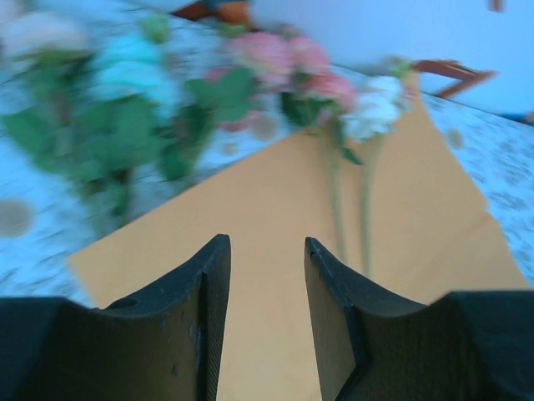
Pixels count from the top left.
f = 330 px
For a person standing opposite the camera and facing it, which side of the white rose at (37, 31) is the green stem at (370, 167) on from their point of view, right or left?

left

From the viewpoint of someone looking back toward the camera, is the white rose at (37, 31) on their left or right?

right

